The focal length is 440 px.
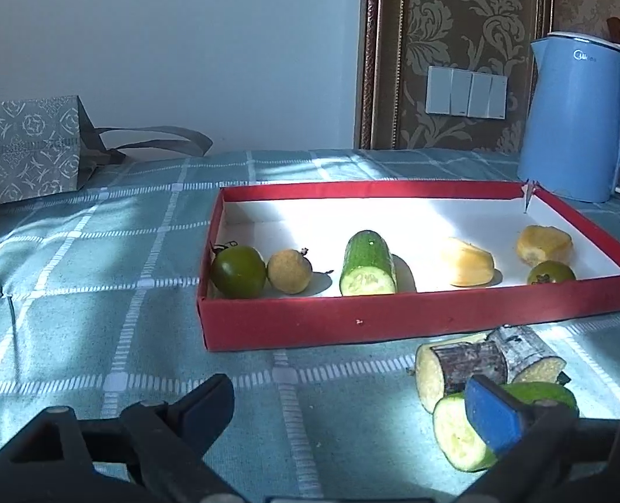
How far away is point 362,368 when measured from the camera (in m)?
0.223

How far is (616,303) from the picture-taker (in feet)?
0.841

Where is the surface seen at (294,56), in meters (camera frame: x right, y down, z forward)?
(-0.032, -0.340, 0.708)

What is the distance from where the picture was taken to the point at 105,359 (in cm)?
21.8

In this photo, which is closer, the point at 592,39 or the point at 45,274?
the point at 45,274

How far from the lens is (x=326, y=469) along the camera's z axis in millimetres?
164

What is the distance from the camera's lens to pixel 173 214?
41.8 centimetres

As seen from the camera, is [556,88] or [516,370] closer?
[516,370]

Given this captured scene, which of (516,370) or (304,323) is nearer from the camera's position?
(516,370)

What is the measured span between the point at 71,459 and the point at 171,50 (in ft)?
2.461

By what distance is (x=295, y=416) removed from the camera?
0.190 metres

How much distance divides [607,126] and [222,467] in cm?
60.1

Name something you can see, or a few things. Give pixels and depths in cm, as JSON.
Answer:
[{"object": "blue kettle", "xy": [574, 119], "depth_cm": 48.7}, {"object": "bench", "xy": [72, 325], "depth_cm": 24.6}, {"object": "smaller green fruit", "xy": [552, 272], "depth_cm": 25.4}, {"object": "cucumber", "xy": [368, 272], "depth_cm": 25.0}, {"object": "tan round fruit", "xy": [290, 272], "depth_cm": 26.9}, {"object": "red tray", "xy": [421, 313], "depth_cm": 23.2}]

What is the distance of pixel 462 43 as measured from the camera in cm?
70.4

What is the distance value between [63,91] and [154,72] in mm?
180

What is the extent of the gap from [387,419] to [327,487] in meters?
0.048

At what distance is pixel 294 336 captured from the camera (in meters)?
0.231

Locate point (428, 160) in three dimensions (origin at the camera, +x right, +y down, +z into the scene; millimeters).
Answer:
(178, -140, 636)
